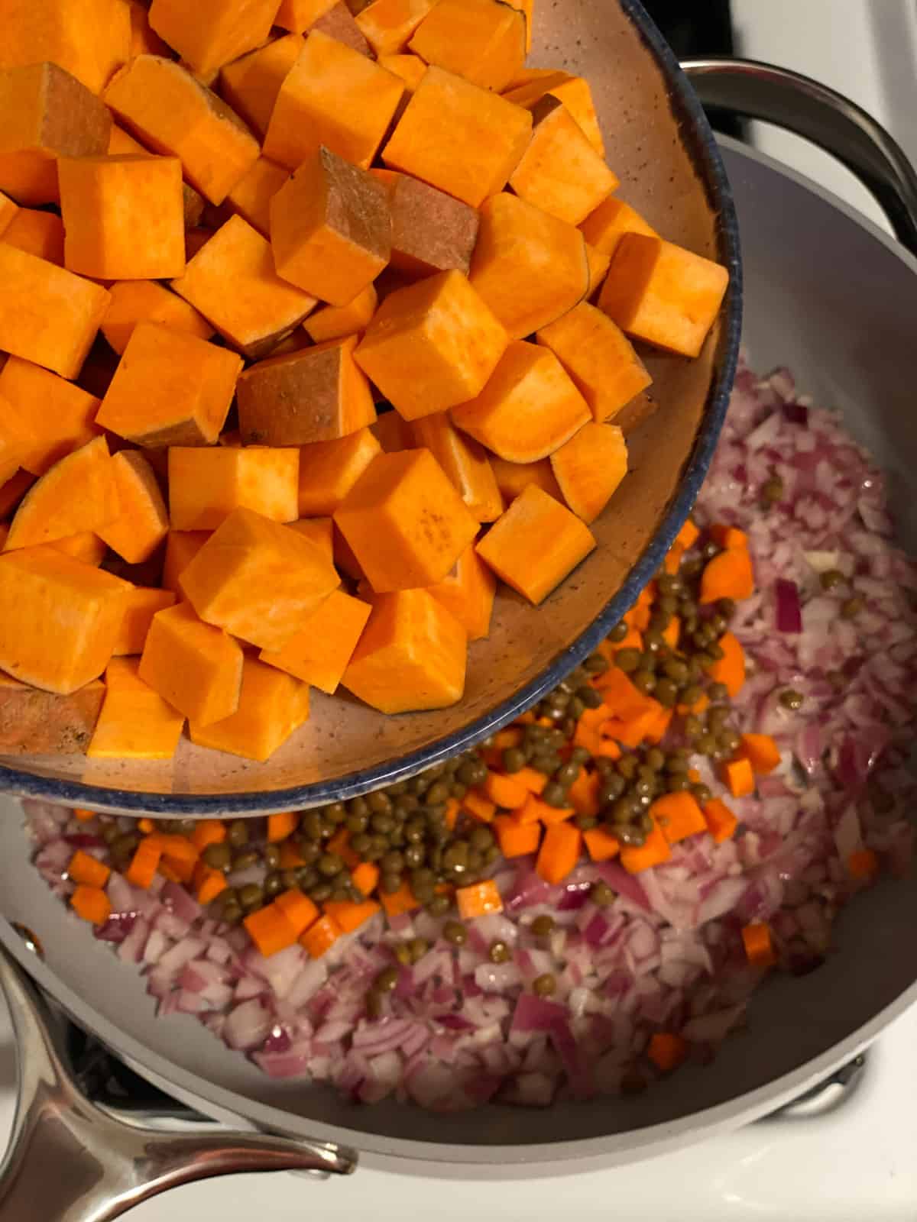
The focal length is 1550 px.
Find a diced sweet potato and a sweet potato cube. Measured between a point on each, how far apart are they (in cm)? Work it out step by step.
Diced sweet potato: pixel (332, 229), depth ≈ 27.2 cm
Sweet potato cube: pixel (258, 580), depth ≈ 27.5 cm
Difference in the image plane ≈ 6.3 cm
Depth difference = 27.5 - 27.2 = 0.3 cm
Total distance = √(difference in the image plane² + depth difference²) = √(6.3² + 0.3²) = 6.3 cm
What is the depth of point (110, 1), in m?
0.288
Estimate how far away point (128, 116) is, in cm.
29.1
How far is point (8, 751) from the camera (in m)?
0.285
